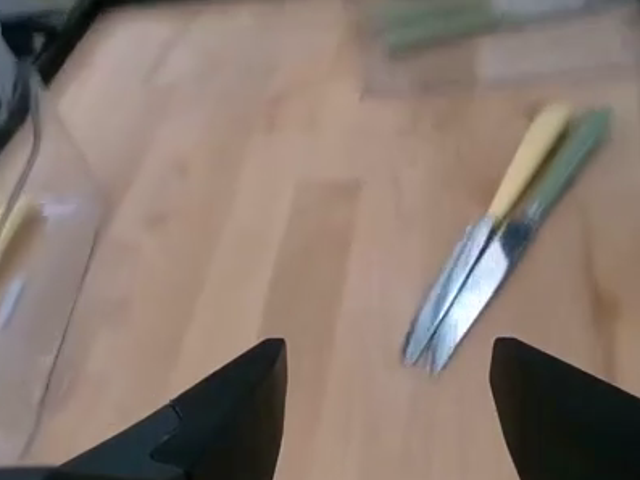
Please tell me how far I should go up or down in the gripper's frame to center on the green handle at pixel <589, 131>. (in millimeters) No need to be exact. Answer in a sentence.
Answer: The TCP, moving up or down in the gripper's own frame to center on the green handle at pixel <589, 131>, needs to go 29 millimetres up.
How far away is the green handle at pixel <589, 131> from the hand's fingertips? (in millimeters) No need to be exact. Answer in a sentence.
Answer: The straight-line distance between the gripper tips and the green handle at pixel <589, 131> is 308 millimetres.
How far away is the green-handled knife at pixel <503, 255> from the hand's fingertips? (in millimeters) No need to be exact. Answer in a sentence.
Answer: The straight-line distance between the gripper tips and the green-handled knife at pixel <503, 255> is 221 millimetres.
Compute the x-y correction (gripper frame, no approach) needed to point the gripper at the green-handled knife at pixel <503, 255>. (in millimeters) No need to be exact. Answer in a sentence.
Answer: Aligning the claw with the green-handled knife at pixel <503, 255> in the end effector's frame takes 86 millimetres right and 38 millimetres down.
